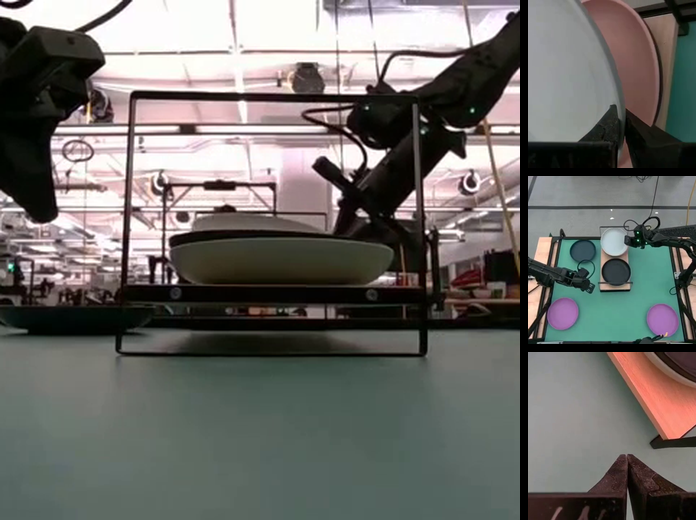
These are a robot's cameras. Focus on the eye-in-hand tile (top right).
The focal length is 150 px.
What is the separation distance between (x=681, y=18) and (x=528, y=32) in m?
0.15

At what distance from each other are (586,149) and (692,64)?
17.2 cm

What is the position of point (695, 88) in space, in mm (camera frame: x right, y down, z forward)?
(92, 5, 170)

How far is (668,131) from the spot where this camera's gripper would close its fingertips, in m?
0.10

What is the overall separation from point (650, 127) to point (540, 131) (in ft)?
0.49

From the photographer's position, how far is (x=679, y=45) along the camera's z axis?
0.18 metres

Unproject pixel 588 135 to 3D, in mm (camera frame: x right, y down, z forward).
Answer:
(-10, 22, 63)

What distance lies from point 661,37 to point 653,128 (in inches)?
4.37

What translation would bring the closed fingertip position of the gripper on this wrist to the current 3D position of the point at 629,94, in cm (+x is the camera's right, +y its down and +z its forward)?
(1.4, -0.8, 5.6)

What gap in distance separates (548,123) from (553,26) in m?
0.11

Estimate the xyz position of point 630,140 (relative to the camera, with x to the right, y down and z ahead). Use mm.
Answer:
(10, 31, 82)

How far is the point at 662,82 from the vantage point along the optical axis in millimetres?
150

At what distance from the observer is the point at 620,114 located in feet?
0.29

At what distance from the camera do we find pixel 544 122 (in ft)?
0.56

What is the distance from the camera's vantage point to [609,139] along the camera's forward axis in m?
0.06

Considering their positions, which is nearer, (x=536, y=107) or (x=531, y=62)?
(x=531, y=62)

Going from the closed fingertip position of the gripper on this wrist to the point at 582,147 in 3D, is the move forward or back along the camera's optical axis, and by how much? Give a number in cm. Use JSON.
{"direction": "back", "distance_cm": 7.5}

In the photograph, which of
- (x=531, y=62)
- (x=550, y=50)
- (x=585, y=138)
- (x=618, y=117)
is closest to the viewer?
(x=585, y=138)

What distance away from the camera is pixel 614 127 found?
72mm

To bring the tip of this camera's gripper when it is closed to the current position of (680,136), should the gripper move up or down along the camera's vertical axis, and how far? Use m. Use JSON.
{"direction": "down", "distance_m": 0.042}

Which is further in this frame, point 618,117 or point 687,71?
point 687,71

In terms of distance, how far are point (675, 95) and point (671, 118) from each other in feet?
0.09

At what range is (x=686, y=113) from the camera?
6.86 inches

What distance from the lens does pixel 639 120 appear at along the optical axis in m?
0.08

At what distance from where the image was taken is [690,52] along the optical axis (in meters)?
0.17

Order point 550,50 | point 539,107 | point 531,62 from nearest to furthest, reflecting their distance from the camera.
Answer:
point 550,50 < point 531,62 < point 539,107

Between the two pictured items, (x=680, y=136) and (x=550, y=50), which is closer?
(x=550, y=50)
